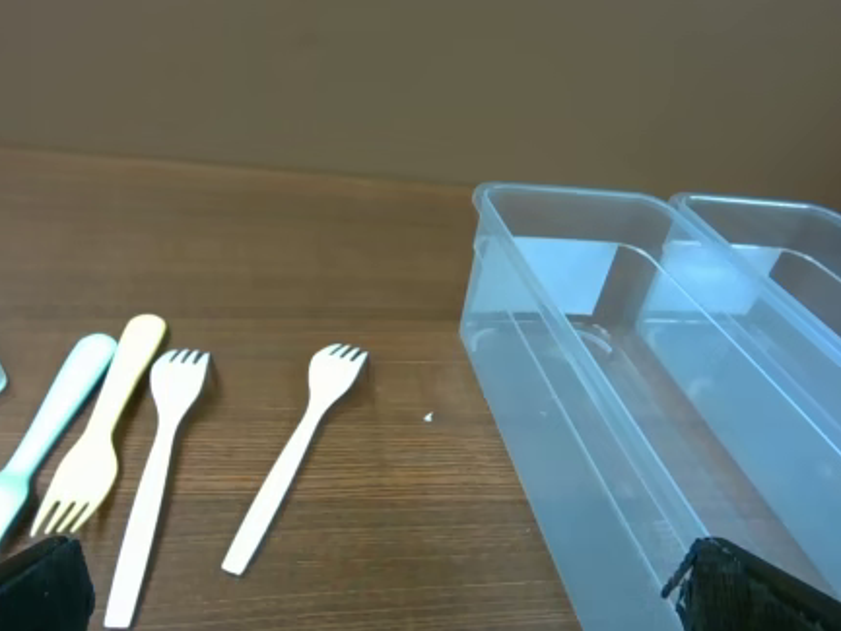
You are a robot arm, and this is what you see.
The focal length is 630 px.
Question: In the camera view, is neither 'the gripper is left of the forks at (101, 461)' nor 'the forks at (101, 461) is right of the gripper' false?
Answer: No

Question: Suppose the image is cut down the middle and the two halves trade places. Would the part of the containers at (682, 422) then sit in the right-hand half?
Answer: No

